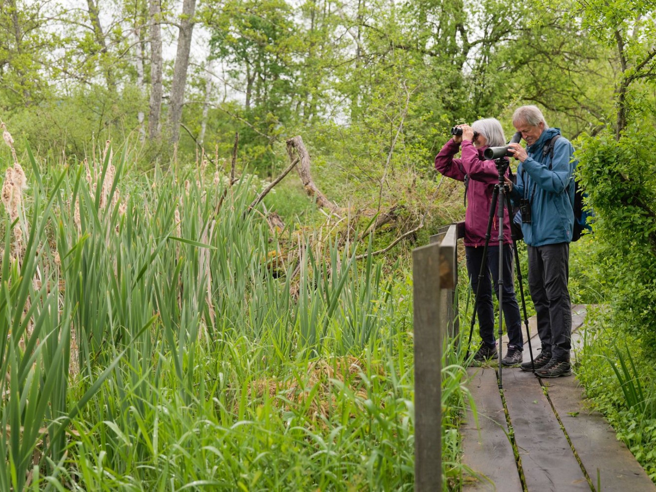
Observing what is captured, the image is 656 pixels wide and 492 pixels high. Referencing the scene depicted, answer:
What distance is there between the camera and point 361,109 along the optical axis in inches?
493

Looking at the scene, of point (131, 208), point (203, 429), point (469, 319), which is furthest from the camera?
point (469, 319)

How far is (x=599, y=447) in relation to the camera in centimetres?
273

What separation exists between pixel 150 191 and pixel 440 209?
4295 mm

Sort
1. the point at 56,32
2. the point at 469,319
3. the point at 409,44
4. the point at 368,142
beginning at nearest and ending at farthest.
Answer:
the point at 469,319 < the point at 368,142 < the point at 409,44 < the point at 56,32

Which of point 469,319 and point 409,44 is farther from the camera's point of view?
point 409,44

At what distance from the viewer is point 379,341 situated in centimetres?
325

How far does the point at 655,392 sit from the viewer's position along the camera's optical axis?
3.04 meters

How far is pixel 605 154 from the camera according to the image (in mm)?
3327

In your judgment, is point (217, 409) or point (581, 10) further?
point (581, 10)

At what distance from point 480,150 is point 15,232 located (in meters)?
2.74

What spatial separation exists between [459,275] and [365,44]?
8.98 metres

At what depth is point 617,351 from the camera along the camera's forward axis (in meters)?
3.29

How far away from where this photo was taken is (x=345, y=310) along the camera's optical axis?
362 centimetres

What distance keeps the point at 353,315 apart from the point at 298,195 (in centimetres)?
951

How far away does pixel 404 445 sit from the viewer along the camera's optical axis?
218 centimetres

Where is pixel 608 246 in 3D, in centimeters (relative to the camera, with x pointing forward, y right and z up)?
(347, 155, 0)

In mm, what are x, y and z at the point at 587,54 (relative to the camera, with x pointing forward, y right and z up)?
(14341, 5957, 4383)

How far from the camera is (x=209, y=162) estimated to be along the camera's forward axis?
4.95 metres

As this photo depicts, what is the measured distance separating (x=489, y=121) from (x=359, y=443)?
8.26ft

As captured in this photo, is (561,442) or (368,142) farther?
(368,142)

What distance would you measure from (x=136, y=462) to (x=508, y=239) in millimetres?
2655

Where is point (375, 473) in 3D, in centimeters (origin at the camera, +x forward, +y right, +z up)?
(220, 17, -80)
